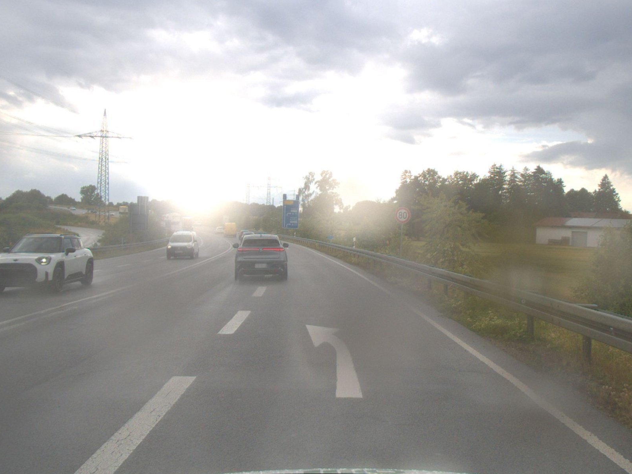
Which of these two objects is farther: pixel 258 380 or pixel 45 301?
pixel 45 301

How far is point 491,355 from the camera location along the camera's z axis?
822 cm

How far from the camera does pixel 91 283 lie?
2004 centimetres

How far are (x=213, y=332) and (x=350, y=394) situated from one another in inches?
162

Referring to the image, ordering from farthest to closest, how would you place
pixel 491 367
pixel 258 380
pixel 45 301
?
1. pixel 45 301
2. pixel 491 367
3. pixel 258 380

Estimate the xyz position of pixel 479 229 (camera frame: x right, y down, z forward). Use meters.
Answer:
(11.51, -0.52, 44.77)

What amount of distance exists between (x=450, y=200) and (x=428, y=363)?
3796 cm

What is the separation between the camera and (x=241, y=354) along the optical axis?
26.7 ft

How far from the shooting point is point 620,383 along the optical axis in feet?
21.8

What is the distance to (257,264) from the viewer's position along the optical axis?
66.1 ft

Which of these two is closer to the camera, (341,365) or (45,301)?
(341,365)

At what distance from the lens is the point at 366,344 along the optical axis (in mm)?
8884

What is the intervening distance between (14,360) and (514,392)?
5.81 metres

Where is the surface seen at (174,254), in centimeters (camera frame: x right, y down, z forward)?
(-934, 108, 4218)

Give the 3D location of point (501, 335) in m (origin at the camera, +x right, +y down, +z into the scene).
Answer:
(2.87, 1.44, 9.82)

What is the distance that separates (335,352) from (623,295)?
59.4 feet

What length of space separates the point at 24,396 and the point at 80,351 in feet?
7.17

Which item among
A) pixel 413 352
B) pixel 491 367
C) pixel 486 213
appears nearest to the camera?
pixel 491 367

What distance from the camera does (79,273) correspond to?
18.6 meters

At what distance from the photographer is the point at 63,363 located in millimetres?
7473

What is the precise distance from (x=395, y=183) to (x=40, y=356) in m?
18.0

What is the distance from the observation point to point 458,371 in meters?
7.10

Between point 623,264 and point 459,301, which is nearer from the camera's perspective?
point 459,301
